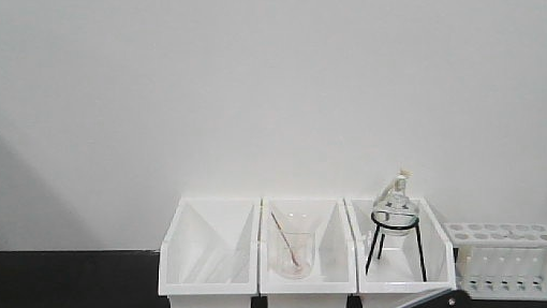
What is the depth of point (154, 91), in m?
0.931
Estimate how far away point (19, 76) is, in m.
0.917
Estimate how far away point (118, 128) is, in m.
0.957
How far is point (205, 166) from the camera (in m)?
0.987
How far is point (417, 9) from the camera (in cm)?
88.3
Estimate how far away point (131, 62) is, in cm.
91.5
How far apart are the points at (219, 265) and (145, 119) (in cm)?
30.0
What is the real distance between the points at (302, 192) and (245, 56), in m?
0.273
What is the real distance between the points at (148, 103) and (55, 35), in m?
0.184
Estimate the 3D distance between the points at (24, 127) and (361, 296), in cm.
67.2
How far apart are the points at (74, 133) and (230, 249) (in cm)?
35.8
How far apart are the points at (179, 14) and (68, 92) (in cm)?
24.6
